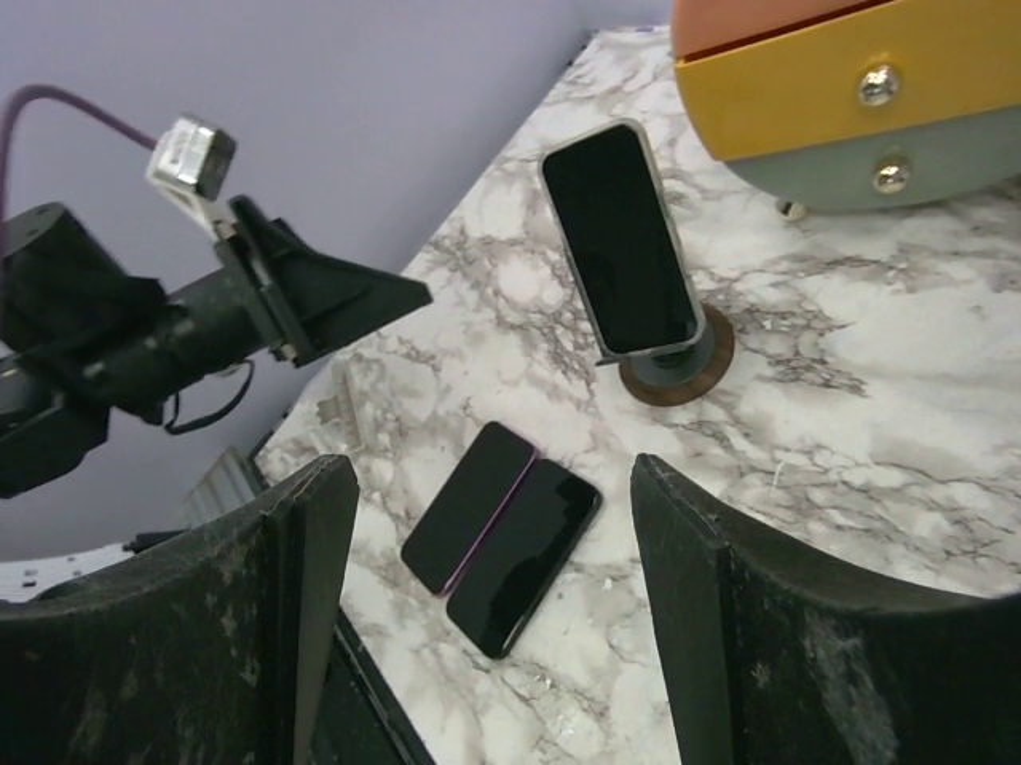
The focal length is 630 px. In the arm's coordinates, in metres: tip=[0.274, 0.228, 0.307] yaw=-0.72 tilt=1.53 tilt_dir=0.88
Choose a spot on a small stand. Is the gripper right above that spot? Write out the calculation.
Small stand: at (675, 378)
Going straight down, the gripper lands at: (779, 690)
Offset right in the image ≈ -0.018 m
Offset up in the image ≈ 0.218 m
Image right, in the arm's axes = (cos(yaw), sin(yaw)) = (cos(-0.72), sin(-0.72)) = (0.752, -0.659)
Image up, in the arm's axes = (-sin(yaw), cos(yaw)) = (0.659, 0.752)
Move = offset right × image right + offset up × image up = -0.018 × (0.752, -0.659) + 0.218 × (0.659, 0.752) = (0.130, 0.176) m
Goal = tip + move = (0.274, 0.228) + (0.130, 0.176) = (0.404, 0.404) m
Distance to move = √(0.130² + 0.176²) = 0.219 m
Lined up (within 0.02 m)? 0.219 ≥ 0.02, so no
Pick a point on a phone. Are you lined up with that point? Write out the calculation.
Phone: at (519, 558)
Going straight down, the gripper lands at: (779, 690)
Offset right in the image ≈ -0.162 m
Offset up in the image ≈ 0.109 m
Image right, in the arm's axes = (cos(yaw), sin(yaw)) = (cos(-0.72), sin(-0.72)) = (0.752, -0.659)
Image up, in the arm's axes = (-sin(yaw), cos(yaw)) = (0.659, 0.752)
Move = offset right × image right + offset up × image up = -0.162 × (0.752, -0.659) + 0.109 × (0.659, 0.752) = (-0.050, 0.189) m
Goal = tip + move = (0.274, 0.228) + (-0.050, 0.189) = (0.224, 0.417) m
Distance to move = √((-0.050)² + 0.189²) = 0.196 m
Lined up (within 0.02 m)? 0.196 ≥ 0.02, so no
